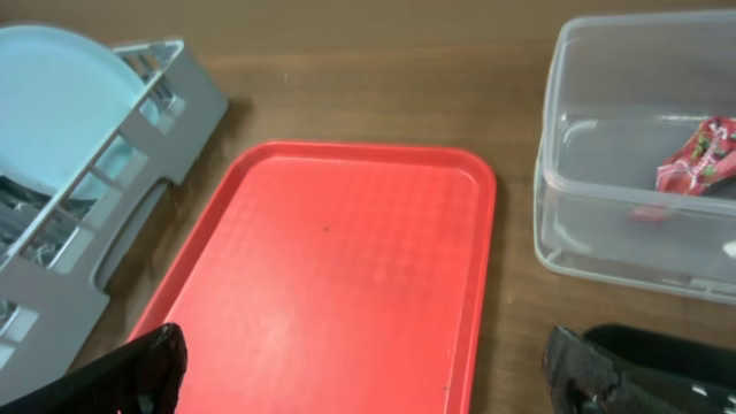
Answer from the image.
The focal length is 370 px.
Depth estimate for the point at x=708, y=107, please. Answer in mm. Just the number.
336

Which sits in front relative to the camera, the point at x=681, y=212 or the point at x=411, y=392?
point at x=681, y=212

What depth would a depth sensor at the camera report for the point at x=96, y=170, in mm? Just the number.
378

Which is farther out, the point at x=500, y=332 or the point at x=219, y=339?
point at x=219, y=339

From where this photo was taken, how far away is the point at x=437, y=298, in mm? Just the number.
306

